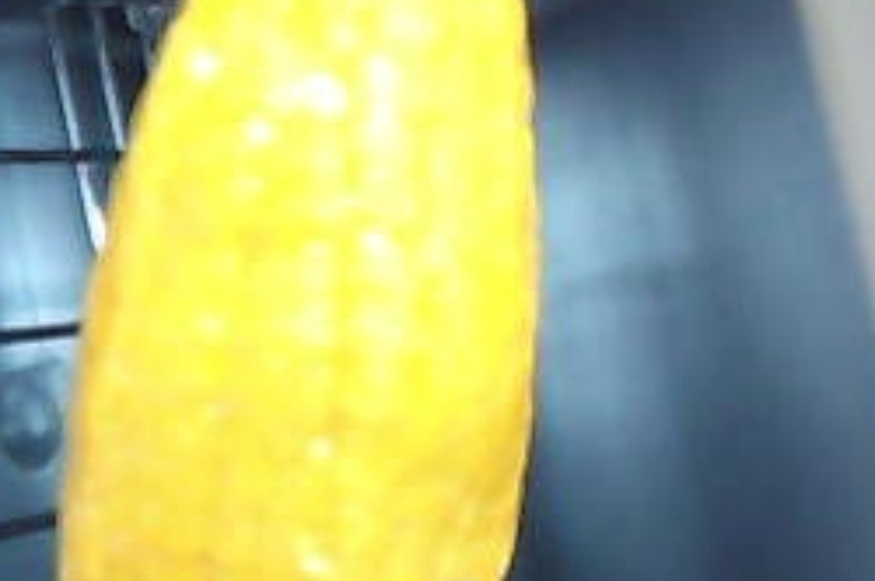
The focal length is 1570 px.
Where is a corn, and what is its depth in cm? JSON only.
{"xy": [299, 411], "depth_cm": 11.5}
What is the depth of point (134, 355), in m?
0.120
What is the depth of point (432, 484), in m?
0.119
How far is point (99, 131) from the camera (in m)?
0.295
